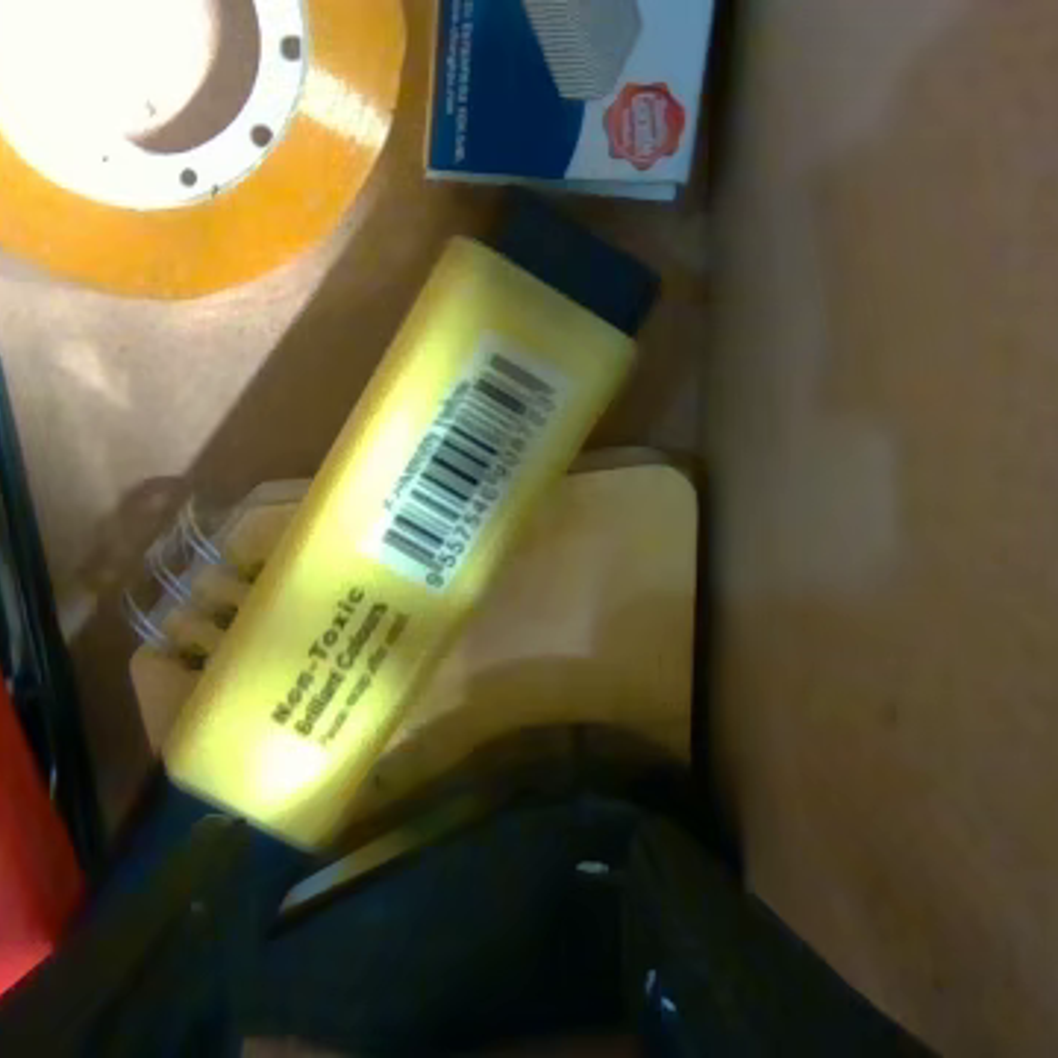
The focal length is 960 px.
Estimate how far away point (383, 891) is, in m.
0.127
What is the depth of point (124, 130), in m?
0.109
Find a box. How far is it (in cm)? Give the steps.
Pixel: (565, 74)
Opposite edges: (437, 78), (700, 101)
Size in pixels = sqrt((700 - 437)**2 + (101 - 78)**2) = 264 px
Actual size ~ 2.9 cm
Distance = focal length * actual size / size in pixels = 960 * 2.9 / 264 = 10.5 cm
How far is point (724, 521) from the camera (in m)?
0.127
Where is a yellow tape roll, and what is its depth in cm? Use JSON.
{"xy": [154, 224], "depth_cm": 11.0}
